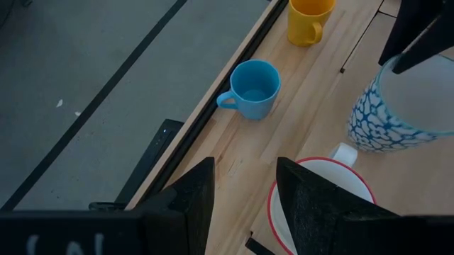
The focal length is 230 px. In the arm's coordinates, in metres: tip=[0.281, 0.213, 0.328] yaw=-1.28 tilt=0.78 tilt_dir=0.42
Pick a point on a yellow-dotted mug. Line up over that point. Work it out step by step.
Yellow-dotted mug: pixel (311, 20)
Spot straight below the gripper: (258, 216)
Error right in the image ≈ 0.120 m
Error up in the image ≈ 0.341 m
Image right, in the arm's axes = (cos(yaw), sin(yaw)) = (cos(-1.28), sin(-1.28)) = (0.287, -0.958)
Image up, in the arm's axes = (-sin(yaw), cos(yaw)) = (0.958, 0.287)
Move = error right × image right + error up × image up = 0.120 × (0.287, -0.958) + 0.341 × (0.958, 0.287) = (0.361, -0.017) m
Target = tip + move = (0.281, 0.213) + (0.361, -0.017) = (0.642, 0.196) m
Distance to move = √(0.361² + (-0.017)²) = 0.361 m
Lined up before moving (within 0.02 m)? 0.361 ≥ 0.02, so no
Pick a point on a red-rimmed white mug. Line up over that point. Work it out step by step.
Red-rimmed white mug: pixel (331, 167)
Spot straight below the gripper: (258, 216)
Error right in the image ≈ 0.064 m
Error up in the image ≈ 0.021 m
Image right, in the arm's axes = (cos(yaw), sin(yaw)) = (cos(-1.28), sin(-1.28)) = (0.287, -0.958)
Image up, in the arm's axes = (-sin(yaw), cos(yaw)) = (0.958, 0.287)
Move = error right × image right + error up × image up = 0.064 × (0.287, -0.958) + 0.021 × (0.958, 0.287) = (0.038, -0.055) m
Target = tip + move = (0.281, 0.213) + (0.038, -0.055) = (0.319, 0.158) m
Distance to move = √(0.038² + (-0.055)²) = 0.067 m
Lined up before moving (within 0.02 m)? 0.067 ≥ 0.02, so no
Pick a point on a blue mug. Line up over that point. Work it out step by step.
Blue mug: pixel (254, 77)
Spot straight below the gripper: (258, 216)
Error right in the image ≈ 0.006 m
Error up in the image ≈ 0.251 m
Image right, in the arm's axes = (cos(yaw), sin(yaw)) = (cos(-1.28), sin(-1.28)) = (0.287, -0.958)
Image up, in the arm's axes = (-sin(yaw), cos(yaw)) = (0.958, 0.287)
Move = error right × image right + error up × image up = 0.006 × (0.287, -0.958) + 0.251 × (0.958, 0.287) = (0.242, 0.066) m
Target = tip + move = (0.281, 0.213) + (0.242, 0.066) = (0.523, 0.279) m
Distance to move = √(0.242² + 0.066²) = 0.251 m
Lined up before moving (within 0.02 m)? 0.251 ≥ 0.02, so no
